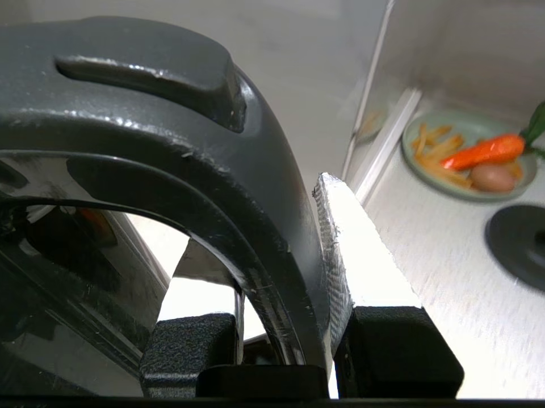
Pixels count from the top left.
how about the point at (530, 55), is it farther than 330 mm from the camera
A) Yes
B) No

A

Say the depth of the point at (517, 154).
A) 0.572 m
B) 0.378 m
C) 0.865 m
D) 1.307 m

A

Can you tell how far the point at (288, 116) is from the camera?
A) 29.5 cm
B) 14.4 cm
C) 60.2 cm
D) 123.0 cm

A

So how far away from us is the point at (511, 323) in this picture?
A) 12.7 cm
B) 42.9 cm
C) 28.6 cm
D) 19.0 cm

B

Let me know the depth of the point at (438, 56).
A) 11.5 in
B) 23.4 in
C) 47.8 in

B

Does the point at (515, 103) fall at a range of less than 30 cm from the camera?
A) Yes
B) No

B

